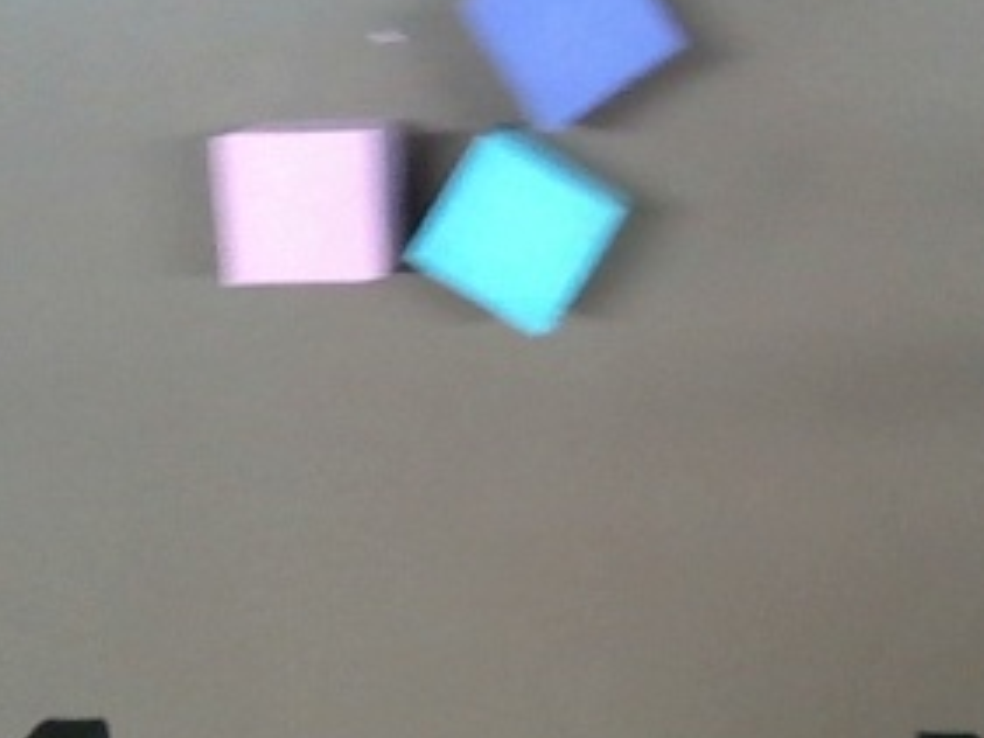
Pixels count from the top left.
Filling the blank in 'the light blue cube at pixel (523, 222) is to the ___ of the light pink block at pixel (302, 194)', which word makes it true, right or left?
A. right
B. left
A
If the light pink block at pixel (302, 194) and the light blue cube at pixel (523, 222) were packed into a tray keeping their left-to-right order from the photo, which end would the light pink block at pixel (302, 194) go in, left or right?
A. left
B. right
A
